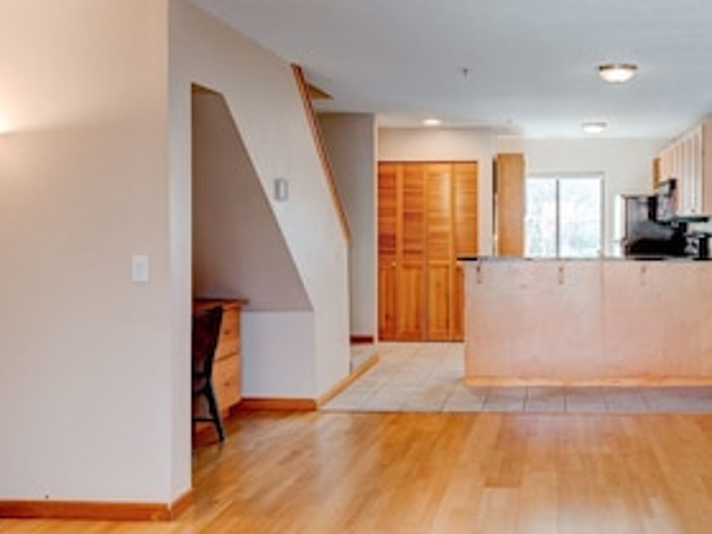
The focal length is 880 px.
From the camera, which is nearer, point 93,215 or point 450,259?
point 93,215

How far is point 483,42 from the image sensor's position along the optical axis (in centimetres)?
521

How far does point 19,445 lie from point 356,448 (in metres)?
1.92

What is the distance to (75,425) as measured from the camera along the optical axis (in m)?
4.41

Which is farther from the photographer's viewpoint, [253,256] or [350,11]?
[253,256]

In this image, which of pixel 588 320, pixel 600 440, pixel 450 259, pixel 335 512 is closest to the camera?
pixel 335 512

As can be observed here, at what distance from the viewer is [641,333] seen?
723cm

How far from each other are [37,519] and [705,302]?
5.32m

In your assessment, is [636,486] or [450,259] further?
[450,259]

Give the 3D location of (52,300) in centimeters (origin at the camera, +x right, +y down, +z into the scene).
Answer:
(-141, 16, 442)

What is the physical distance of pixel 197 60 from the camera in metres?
4.62

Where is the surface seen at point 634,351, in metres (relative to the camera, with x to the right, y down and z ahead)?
(2.37, 0.72, 7.24)

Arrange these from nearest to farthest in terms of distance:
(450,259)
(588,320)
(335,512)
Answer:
(335,512) → (588,320) → (450,259)

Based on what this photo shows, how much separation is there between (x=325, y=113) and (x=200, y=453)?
4260 millimetres

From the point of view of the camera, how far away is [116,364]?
4360 mm

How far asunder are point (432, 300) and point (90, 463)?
613 cm

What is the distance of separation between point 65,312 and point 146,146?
882 millimetres

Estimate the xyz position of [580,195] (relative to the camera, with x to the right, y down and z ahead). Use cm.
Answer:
(291, -92, 1108)

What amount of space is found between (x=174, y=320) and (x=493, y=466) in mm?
1965

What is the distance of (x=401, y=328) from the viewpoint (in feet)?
33.6

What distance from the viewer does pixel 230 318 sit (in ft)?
21.1

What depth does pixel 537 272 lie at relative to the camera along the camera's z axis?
7360 millimetres

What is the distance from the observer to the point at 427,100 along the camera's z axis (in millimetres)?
7681
